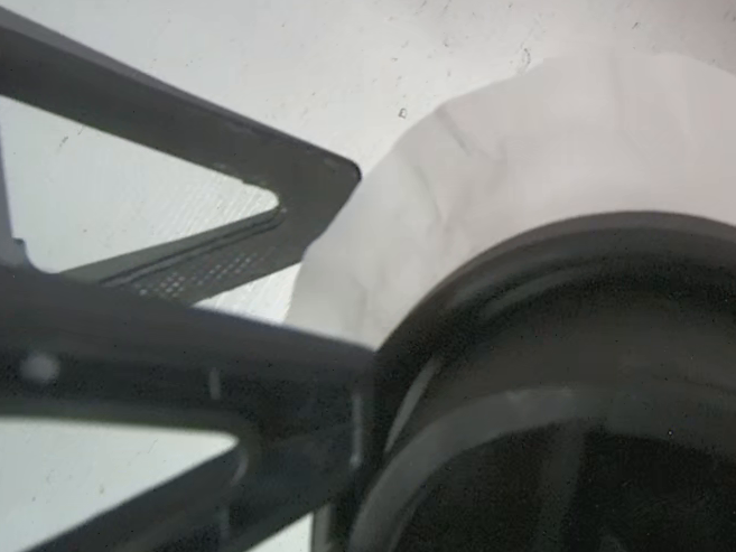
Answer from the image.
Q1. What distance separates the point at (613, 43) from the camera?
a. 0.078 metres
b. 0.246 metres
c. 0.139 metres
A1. b.

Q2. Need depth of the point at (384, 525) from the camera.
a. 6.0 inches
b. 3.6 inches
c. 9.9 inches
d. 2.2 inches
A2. b.

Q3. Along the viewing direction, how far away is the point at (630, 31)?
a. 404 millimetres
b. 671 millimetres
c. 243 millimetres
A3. c.

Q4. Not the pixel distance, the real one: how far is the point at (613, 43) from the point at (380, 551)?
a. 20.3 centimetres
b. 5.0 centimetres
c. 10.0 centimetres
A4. a.

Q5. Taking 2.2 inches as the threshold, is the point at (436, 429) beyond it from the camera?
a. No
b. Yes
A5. b.

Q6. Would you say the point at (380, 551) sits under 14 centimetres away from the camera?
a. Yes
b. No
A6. a.

